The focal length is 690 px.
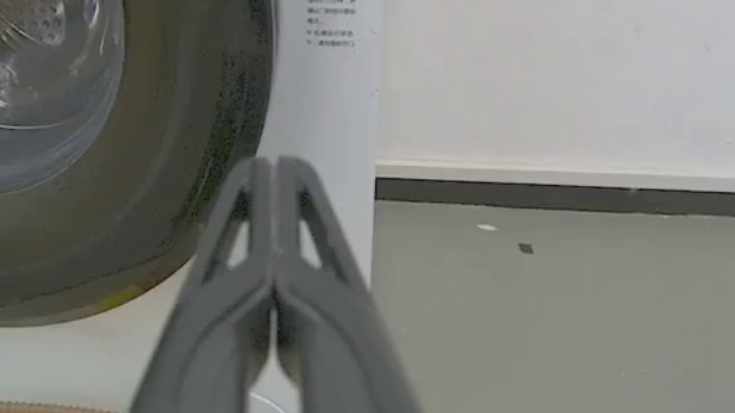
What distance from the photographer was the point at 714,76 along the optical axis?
953 mm

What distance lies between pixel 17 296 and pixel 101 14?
8.46 inches

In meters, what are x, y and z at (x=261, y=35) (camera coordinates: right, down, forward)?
(-0.059, -0.094, 0.371)

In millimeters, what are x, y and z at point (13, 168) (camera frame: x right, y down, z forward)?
(-271, -27, 497)

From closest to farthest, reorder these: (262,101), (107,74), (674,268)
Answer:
(262,101)
(107,74)
(674,268)

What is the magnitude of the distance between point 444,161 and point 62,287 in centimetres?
66.1

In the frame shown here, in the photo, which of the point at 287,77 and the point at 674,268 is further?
the point at 674,268

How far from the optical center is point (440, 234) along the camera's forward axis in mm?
1026

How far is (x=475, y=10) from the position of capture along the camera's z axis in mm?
908

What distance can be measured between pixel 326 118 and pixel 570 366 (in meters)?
0.511

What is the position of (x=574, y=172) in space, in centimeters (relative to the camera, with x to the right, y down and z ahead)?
(28.9, -4.9, 103.6)

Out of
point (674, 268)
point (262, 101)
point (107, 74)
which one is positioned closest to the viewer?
point (262, 101)

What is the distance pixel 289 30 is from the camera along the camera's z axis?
16.06 inches

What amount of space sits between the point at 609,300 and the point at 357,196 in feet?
1.813

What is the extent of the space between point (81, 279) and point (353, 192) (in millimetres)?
201

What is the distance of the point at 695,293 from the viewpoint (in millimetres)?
937

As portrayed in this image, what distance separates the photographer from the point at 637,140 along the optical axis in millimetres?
1006

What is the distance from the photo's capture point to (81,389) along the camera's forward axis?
0.589m

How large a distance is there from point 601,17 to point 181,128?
674mm

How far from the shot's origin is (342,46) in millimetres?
414

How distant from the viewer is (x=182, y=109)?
15.95 inches
